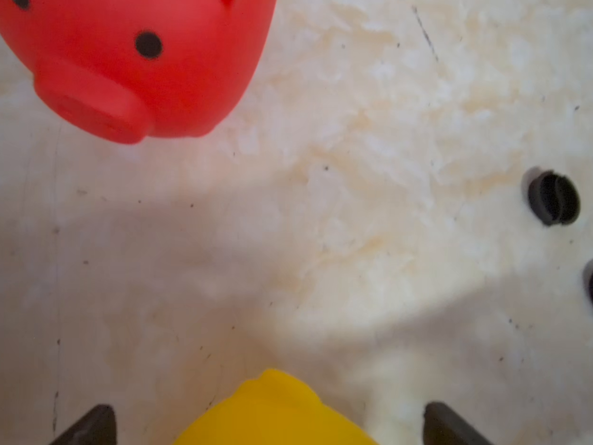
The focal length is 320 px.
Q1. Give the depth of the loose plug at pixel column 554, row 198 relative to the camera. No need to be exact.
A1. Somewhere near 229 mm.

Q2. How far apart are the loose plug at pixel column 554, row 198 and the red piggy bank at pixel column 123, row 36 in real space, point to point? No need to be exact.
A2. Roughly 262 mm in a straight line.

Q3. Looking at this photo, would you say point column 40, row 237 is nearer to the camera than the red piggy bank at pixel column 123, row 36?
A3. No

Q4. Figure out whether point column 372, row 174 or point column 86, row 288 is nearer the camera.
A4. That's point column 86, row 288.

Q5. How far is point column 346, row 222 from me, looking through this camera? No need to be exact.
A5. Approximately 189 mm.

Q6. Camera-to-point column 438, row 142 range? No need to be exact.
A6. The depth is 223 mm.

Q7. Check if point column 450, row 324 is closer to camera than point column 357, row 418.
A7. No

